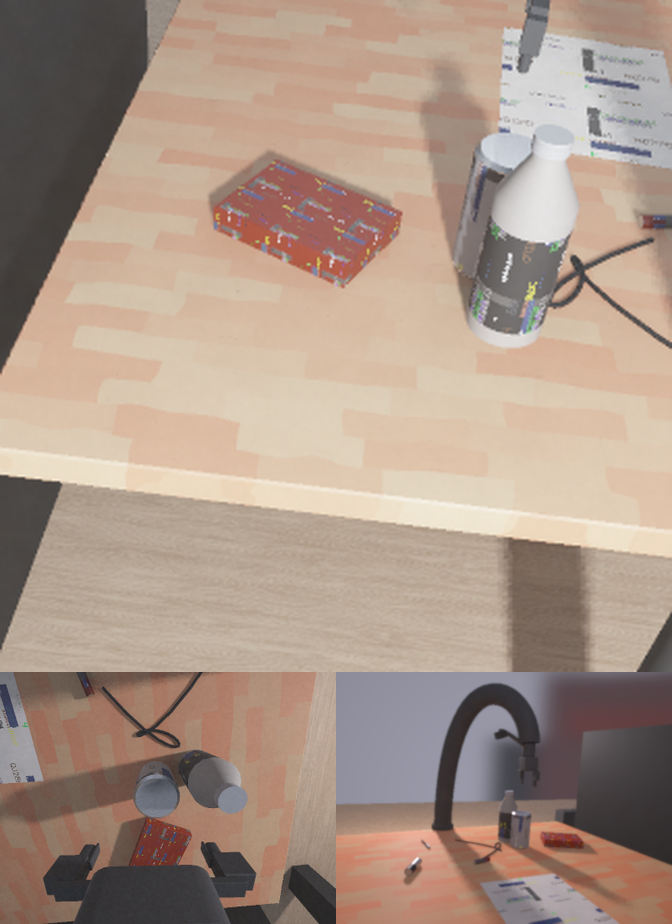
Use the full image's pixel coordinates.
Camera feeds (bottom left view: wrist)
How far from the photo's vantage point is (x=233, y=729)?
350 millimetres

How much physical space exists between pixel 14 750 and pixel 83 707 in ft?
0.52

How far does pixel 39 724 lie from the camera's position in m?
0.32

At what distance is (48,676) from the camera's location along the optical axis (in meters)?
0.29

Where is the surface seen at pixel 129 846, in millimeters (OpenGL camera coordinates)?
(-94, -113, -420)

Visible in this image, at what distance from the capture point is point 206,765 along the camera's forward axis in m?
0.23

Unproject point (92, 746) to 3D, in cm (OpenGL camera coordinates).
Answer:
(-14.6, 9.7, -33.8)

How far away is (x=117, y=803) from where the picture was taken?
381 mm

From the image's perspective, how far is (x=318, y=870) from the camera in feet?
4.42

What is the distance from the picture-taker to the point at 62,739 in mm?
330

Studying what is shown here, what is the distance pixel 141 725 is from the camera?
32.9 centimetres
